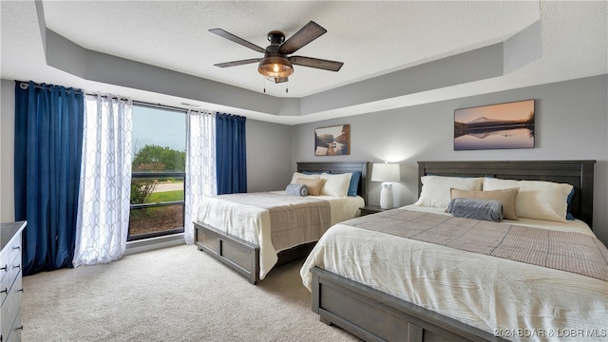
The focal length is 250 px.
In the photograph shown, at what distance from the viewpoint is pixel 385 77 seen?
11.3 ft

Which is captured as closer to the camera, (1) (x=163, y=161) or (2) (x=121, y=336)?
(2) (x=121, y=336)

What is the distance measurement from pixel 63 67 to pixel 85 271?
2.30 m

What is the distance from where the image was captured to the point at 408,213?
2.64 meters

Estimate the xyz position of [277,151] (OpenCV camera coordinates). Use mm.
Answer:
(-567, -422, 5441)

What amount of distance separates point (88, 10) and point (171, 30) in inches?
23.1

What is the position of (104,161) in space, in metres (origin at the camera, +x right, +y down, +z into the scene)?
(-2.64, -0.13, 3.33)

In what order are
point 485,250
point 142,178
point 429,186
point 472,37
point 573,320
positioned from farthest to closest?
point 142,178
point 429,186
point 472,37
point 485,250
point 573,320

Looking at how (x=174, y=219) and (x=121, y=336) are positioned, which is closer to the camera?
(x=121, y=336)

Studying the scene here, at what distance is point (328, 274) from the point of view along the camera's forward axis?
2.01 meters

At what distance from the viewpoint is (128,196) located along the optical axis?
352 cm

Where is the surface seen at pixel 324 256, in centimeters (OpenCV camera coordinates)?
(17, 71, 207)

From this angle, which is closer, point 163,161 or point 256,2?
point 256,2

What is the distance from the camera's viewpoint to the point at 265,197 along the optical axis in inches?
152

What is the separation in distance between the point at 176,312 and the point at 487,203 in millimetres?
3038

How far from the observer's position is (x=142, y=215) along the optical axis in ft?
12.8

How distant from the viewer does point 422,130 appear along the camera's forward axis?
3.68 metres

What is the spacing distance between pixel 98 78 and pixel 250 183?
2821 millimetres

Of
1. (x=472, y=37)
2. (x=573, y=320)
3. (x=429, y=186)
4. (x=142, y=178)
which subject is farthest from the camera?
(x=142, y=178)

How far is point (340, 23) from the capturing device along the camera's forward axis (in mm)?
2174

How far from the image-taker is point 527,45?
2.22m

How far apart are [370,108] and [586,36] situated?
2.40 meters

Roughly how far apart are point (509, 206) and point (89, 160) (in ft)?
15.9
